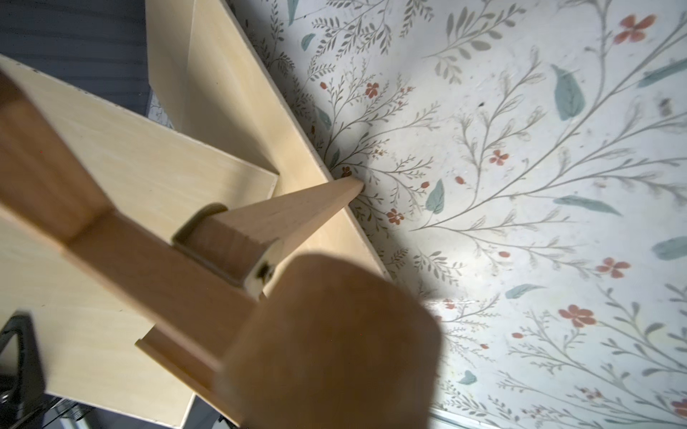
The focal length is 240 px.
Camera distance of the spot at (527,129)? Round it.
17 cm

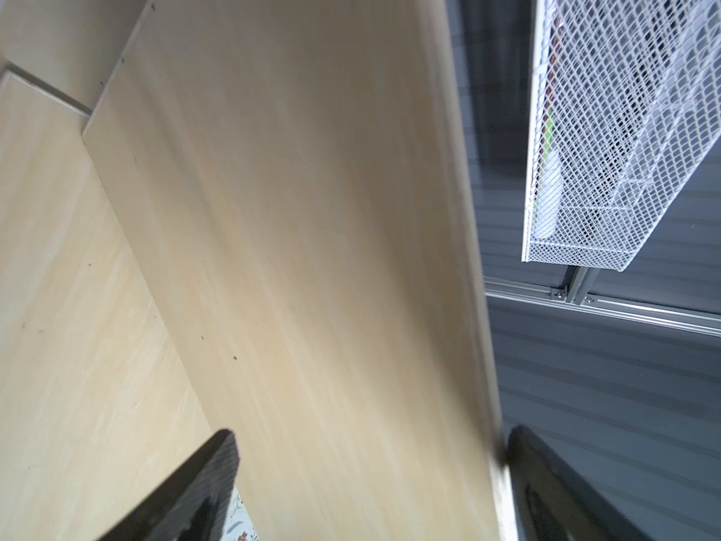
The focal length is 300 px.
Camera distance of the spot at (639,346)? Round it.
61 cm

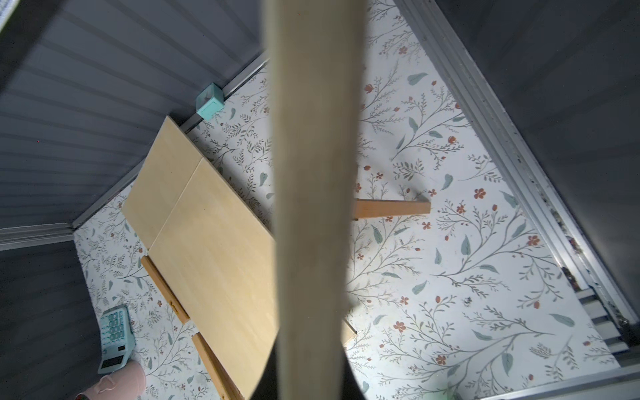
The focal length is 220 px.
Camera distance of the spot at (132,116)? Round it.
50 cm

